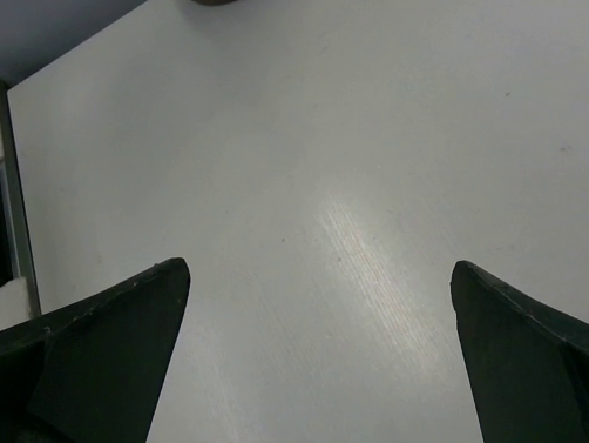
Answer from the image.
> What distance is pixel (395, 240) from the camera at (cm)?
42.2 cm from the camera.
> Now determine: pixel (27, 273) or pixel (419, 64), which is farther from the camera?
That would be pixel (27, 273).
> What is the distance between the camera and pixel (131, 99) (cm)?
About 64.0 cm.
> Tell me the distance between pixel (131, 99) and pixel (419, 64). In cm, please.
38.6 cm or so.
> What's the z-distance of pixel (252, 389) from the camera (cm)?
That's 41.5 cm.
